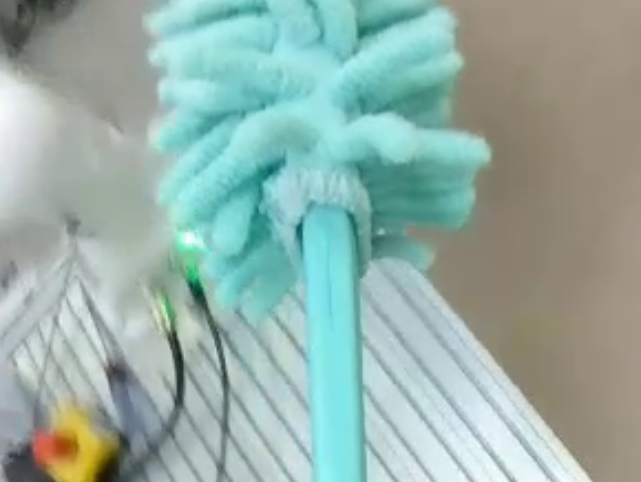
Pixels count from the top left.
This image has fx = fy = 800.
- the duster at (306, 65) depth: 5.7 inches
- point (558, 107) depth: 23.3 inches
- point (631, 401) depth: 20.8 inches
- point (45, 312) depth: 37.7 inches
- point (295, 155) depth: 5.5 inches
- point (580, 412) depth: 21.3 inches
